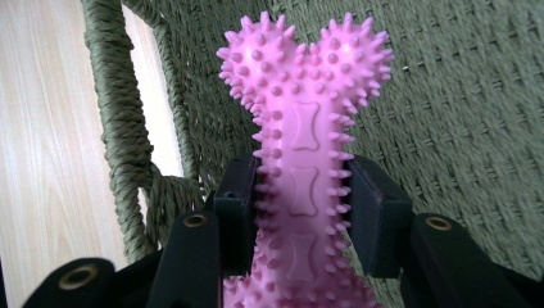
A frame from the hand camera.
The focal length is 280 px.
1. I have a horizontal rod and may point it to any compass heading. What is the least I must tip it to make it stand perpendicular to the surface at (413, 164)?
88°
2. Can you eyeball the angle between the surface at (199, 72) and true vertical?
3°
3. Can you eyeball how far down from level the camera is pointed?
76°
